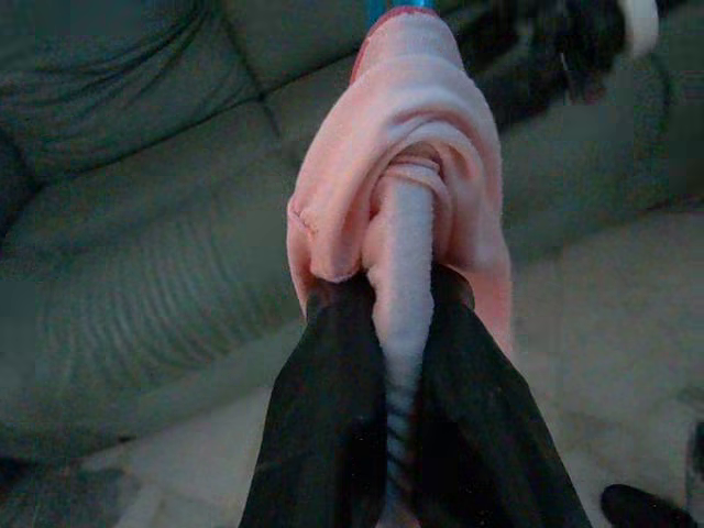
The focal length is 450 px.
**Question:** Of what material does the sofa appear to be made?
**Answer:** The sofa appears to be made of leather or a similar smooth, leather-like material.

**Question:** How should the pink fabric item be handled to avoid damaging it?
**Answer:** Gently, without pulling or snagging it.

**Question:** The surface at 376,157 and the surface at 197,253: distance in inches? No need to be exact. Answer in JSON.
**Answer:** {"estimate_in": 22}

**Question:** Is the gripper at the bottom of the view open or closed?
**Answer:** Mostly closed, around the fabric.

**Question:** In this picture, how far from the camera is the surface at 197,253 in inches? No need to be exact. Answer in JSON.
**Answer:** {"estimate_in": 23}

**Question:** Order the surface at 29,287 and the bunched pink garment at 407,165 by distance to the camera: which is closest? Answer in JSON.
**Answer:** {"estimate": "bunched pink garment at 407,165"}

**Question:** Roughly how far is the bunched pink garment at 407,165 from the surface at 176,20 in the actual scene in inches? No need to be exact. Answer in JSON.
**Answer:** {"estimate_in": 39}

